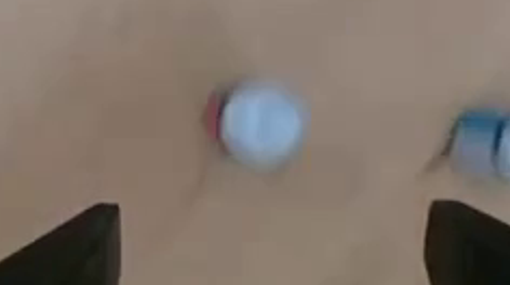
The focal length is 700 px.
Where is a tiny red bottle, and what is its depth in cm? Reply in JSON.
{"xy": [258, 128], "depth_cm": 16.5}
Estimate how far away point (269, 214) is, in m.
0.199
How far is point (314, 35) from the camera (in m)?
0.199
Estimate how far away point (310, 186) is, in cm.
20.1
